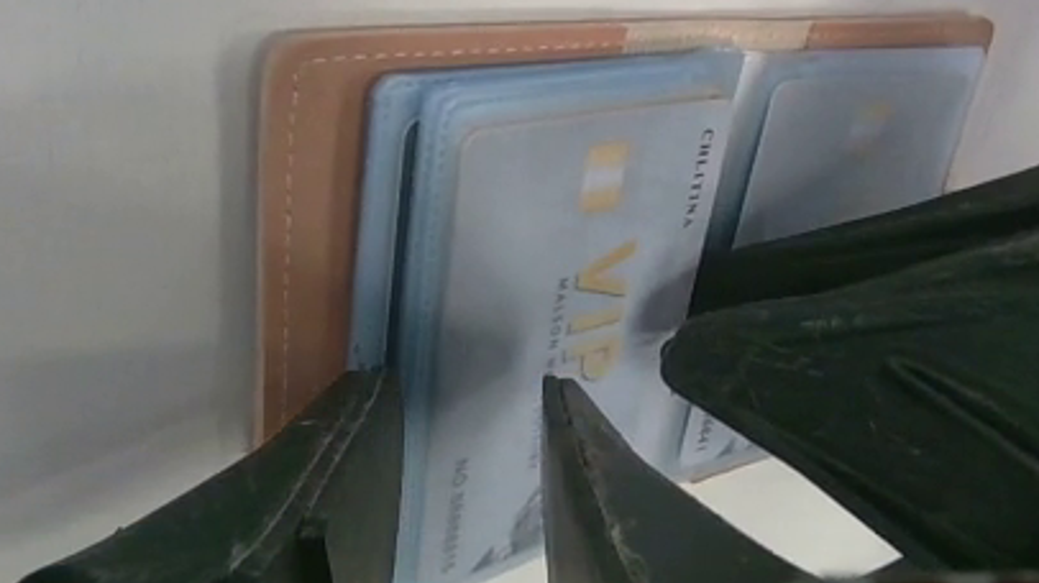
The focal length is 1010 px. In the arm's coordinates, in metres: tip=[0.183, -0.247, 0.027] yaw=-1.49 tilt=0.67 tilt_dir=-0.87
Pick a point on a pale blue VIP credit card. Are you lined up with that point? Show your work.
Pale blue VIP credit card: pixel (564, 198)
Spot straight below the gripper: (442, 363)
Offset right in the picture: about 0.022 m
Offset up in the picture: about 0.023 m
Picture right, in the arm's axes = (cos(yaw), sin(yaw)) = (cos(-1.49), sin(-1.49)) = (0.081, -0.997)
Picture up, in the arm's axes = (-sin(yaw), cos(yaw)) = (0.997, 0.081)
Move = offset right * picture right + offset up * picture up = 0.022 * (0.081, -0.997) + 0.023 * (0.997, 0.081) = (0.025, -0.020) m
Target = tip + move = (0.183, -0.247) + (0.025, -0.020) = (0.208, -0.267) m
Distance to move = sqrt(0.025^2 + (-0.020)^2) = 0.032 m
Lined up (within 0.02 m)? 0.032 >= 0.02, so no
